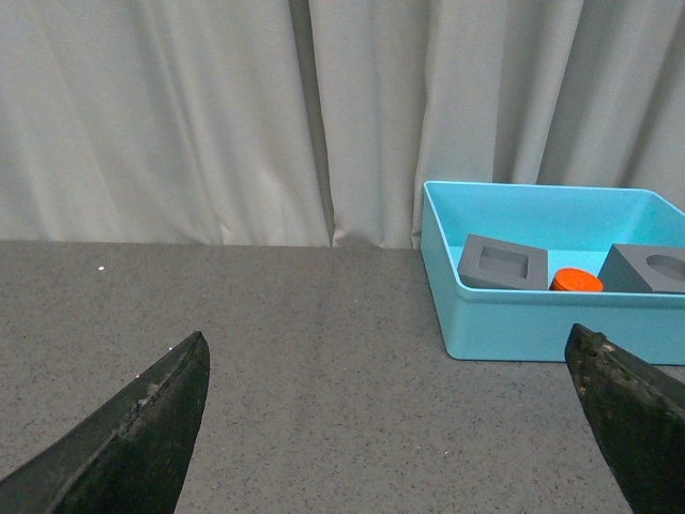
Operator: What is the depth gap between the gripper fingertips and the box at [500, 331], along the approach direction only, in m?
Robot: About 0.254 m
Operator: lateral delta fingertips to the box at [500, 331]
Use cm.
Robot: Right: 14.7 cm
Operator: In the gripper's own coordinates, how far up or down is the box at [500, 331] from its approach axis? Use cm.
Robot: Down: 20.3 cm
